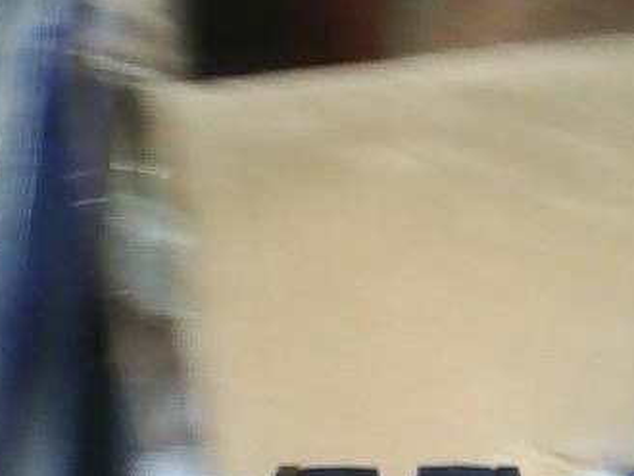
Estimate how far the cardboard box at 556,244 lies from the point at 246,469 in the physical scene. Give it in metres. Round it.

Roughly 0.12 metres.

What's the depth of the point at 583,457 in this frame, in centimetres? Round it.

Estimated at 33 centimetres.

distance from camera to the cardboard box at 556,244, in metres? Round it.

Roughly 0.25 metres.

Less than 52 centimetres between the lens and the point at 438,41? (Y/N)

Y

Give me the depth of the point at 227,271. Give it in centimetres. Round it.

24 centimetres from the camera.

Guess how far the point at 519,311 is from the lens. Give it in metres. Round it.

Roughly 0.27 metres from the viewpoint.

